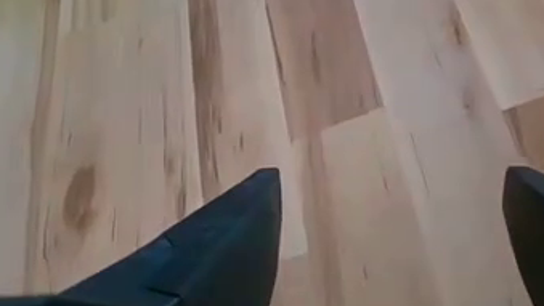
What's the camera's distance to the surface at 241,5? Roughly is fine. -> 27 cm
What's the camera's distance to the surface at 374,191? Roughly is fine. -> 20 cm
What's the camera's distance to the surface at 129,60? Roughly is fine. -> 29 cm
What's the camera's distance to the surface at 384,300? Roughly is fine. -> 19 cm
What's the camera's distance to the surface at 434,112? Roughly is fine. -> 20 cm
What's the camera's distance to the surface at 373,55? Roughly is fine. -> 23 cm
